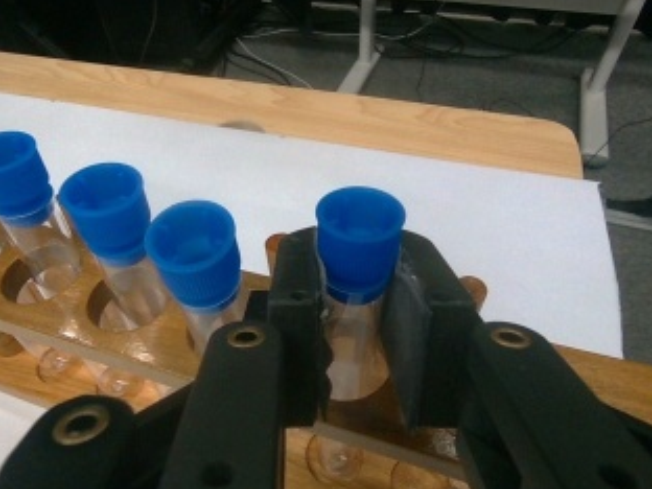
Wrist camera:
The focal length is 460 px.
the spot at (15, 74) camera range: 43 centimetres
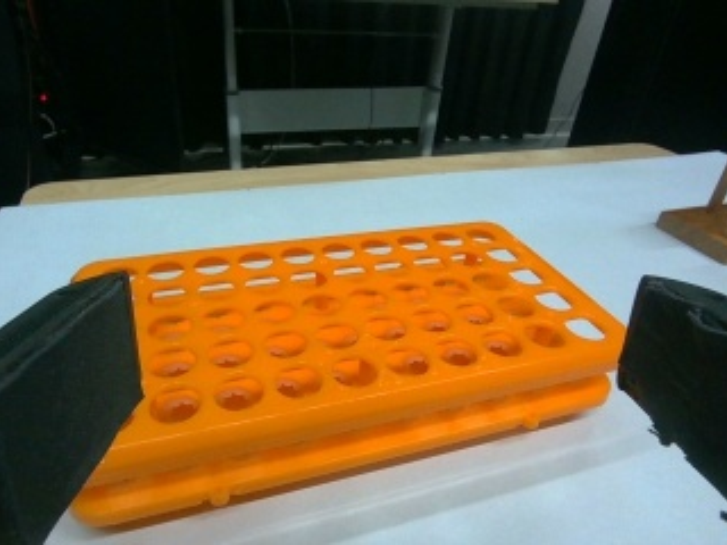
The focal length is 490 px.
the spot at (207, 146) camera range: 219 centimetres
